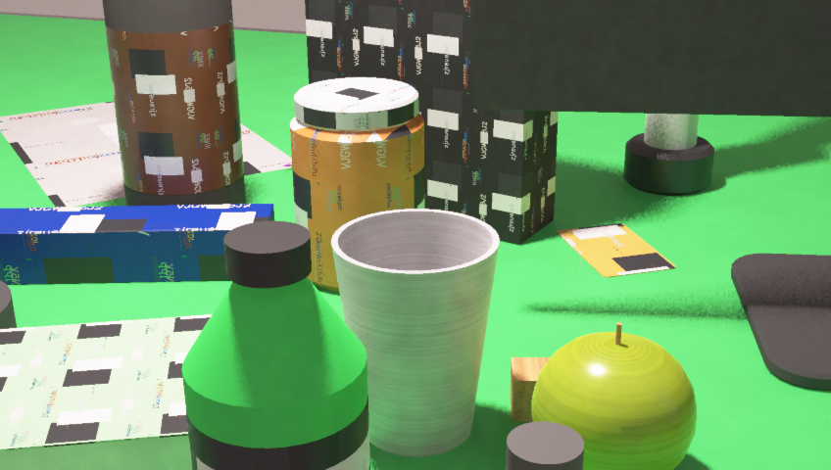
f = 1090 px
(1) Depth-wise, the card at (614, 250) or the bottle at (275, 365): which comes first? Use a full sentence.
Solution: Looking at the card at (614, 250) and the bottle at (275, 365), what sits nearer the lens is the bottle.
(2) Depth-wise, the jar at (353, 159) or the cup at (417, 320): which comes first? Use a full sentence.
Solution: Looking at the jar at (353, 159) and the cup at (417, 320), what sits nearer the lens is the cup.
(3) Depth-wise, pixel (154, 72) or pixel (163, 363): which comes first? Use a full sentence.
Solution: Looking at pixel (154, 72) and pixel (163, 363), what sits nearer the lens is pixel (163, 363).
